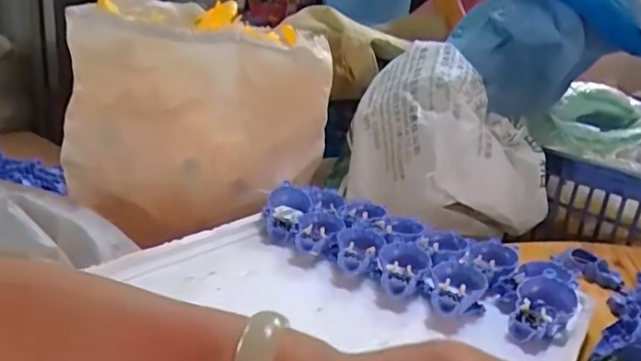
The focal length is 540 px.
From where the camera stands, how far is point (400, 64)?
1.074 meters

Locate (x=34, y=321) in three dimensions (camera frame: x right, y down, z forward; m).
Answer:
(-0.143, 0.071, 0.270)

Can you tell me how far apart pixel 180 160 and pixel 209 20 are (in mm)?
275

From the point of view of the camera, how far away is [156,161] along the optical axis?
87.4 centimetres

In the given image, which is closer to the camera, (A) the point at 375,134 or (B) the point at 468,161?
(B) the point at 468,161

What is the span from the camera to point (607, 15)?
43.66 inches

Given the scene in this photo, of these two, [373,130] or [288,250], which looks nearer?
[288,250]

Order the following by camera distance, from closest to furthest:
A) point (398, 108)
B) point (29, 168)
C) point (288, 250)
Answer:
point (288, 250) → point (398, 108) → point (29, 168)

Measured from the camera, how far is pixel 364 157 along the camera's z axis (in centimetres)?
102.1

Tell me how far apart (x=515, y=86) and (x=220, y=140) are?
69.2 cm

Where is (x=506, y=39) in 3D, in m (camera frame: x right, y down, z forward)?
(0.401, -0.304, 1.159)

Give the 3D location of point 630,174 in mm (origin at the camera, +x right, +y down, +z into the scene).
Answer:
(571, -11, 991)

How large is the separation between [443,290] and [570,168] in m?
0.622

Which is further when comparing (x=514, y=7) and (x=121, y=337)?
(x=514, y=7)

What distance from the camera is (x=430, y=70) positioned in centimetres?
101.1

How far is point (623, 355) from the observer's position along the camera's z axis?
554mm

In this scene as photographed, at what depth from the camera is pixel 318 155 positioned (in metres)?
1.004

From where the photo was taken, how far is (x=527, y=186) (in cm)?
104.8

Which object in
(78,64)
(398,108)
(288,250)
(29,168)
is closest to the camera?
(288,250)

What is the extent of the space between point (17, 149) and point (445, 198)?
86.58 inches

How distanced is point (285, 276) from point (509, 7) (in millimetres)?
779

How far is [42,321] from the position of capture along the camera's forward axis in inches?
10.66

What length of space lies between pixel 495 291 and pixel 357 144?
0.467 meters
